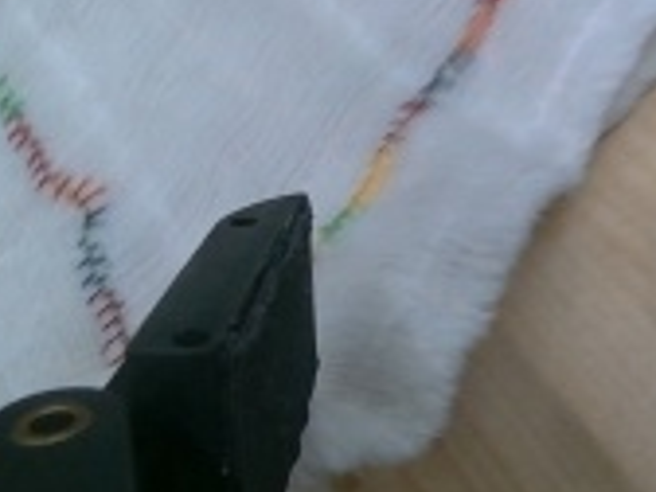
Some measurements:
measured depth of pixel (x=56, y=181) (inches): 5.9
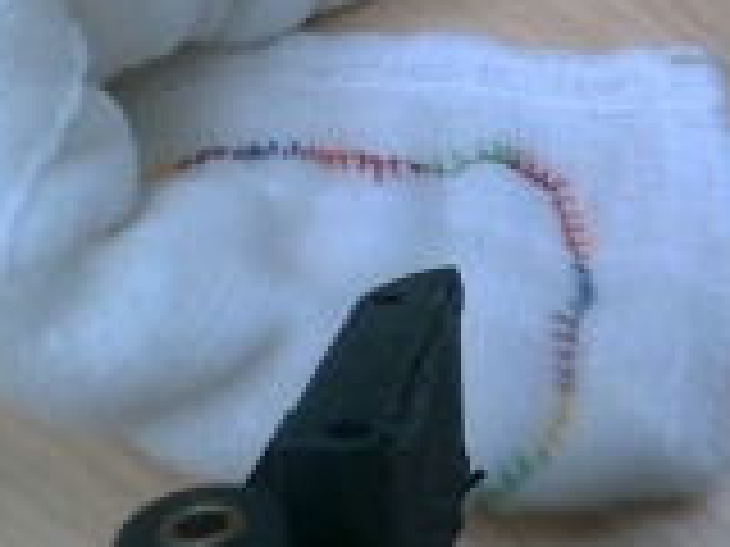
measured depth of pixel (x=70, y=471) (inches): 5.9
